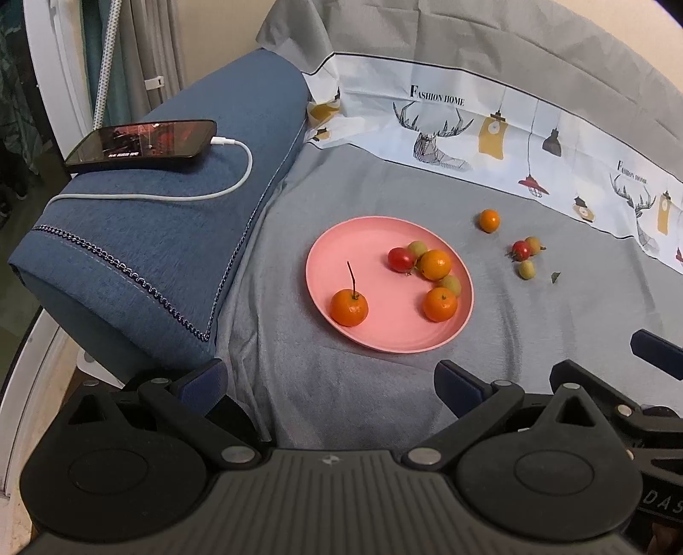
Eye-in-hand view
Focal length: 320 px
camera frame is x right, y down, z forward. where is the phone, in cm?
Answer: (-18.4, -13.9, 24.5)
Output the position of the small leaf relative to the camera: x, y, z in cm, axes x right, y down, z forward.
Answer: (34.6, -1.4, 40.8)
